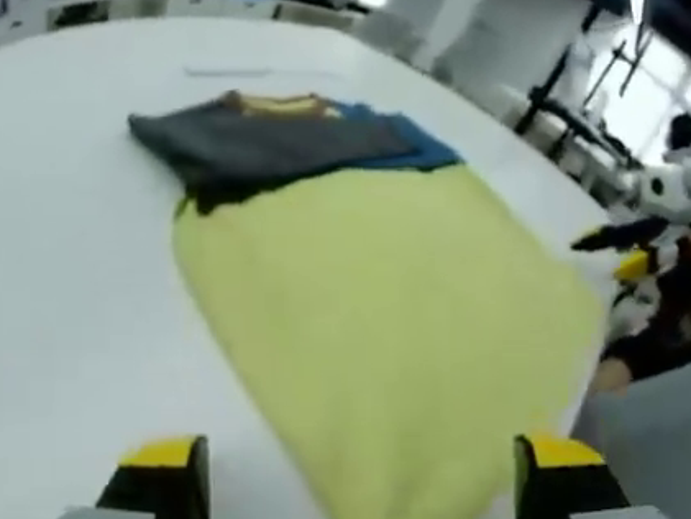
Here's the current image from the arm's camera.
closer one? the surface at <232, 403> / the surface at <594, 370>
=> The surface at <232, 403>.
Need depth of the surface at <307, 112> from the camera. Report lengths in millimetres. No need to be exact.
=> Around 376 mm.
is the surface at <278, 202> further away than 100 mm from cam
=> Yes.
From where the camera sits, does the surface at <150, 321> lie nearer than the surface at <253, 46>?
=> Yes.
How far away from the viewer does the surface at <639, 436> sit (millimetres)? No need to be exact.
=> Around 150 mm.
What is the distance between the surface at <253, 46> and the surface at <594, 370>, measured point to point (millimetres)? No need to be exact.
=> Around 743 mm.
